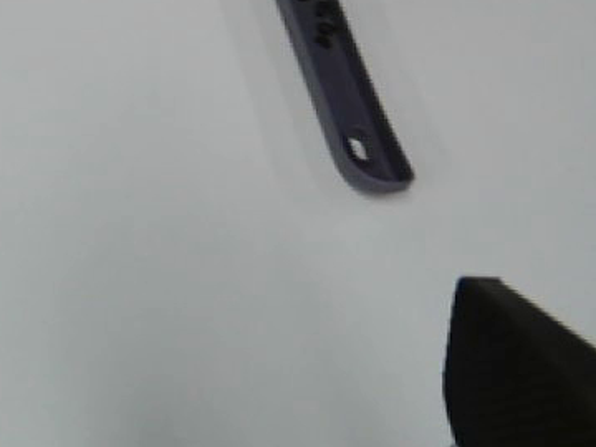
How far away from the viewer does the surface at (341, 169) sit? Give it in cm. 38.6
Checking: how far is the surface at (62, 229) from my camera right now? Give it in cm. 36.7
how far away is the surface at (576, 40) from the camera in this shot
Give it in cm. 43.0
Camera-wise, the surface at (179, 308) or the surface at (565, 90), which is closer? surface at (179, 308)
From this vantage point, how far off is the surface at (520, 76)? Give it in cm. 41.7
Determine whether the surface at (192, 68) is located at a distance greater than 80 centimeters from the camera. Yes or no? No
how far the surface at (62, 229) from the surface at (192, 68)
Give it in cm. 10.6
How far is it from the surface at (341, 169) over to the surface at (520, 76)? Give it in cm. 10.7
